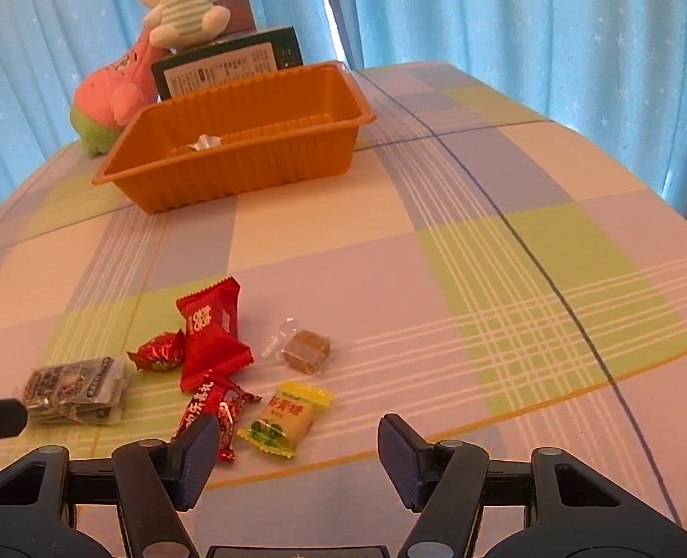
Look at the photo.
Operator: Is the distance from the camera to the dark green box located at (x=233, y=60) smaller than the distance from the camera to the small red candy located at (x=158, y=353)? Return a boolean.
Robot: False
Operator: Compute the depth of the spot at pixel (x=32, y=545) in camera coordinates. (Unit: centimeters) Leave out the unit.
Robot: 4.5
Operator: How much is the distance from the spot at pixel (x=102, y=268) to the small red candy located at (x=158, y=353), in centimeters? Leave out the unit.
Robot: 17.4
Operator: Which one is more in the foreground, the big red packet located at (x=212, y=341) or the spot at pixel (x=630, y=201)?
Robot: big red packet located at (x=212, y=341)
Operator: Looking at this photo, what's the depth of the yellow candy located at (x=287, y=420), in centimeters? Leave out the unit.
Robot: 21.1
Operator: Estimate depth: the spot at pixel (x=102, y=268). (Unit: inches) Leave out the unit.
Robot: 14.7
